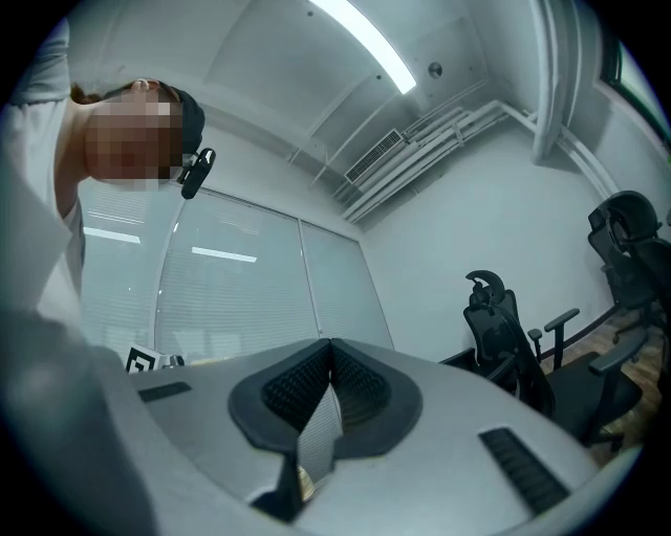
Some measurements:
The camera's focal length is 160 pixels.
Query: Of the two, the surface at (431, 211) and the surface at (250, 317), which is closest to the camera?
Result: The surface at (250, 317)
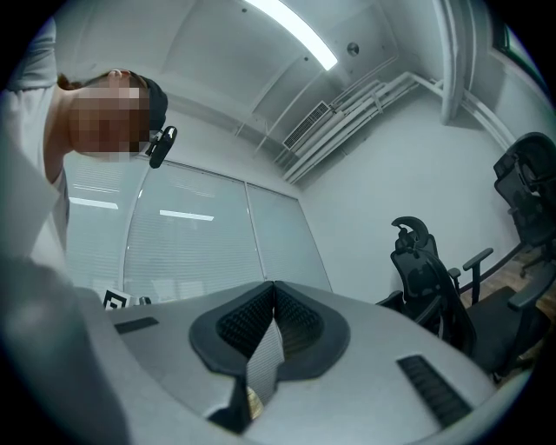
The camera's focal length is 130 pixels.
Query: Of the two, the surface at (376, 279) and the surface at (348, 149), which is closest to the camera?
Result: The surface at (376, 279)
